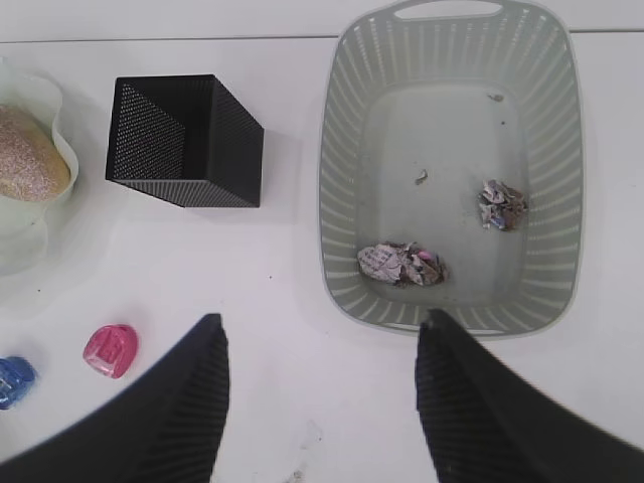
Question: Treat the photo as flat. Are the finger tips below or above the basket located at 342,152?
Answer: below

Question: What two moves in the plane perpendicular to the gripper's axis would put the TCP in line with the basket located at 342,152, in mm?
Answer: 22 to the right; 32 down

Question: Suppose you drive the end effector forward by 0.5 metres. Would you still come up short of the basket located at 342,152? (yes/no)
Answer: no

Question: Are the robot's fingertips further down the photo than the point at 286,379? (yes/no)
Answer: no

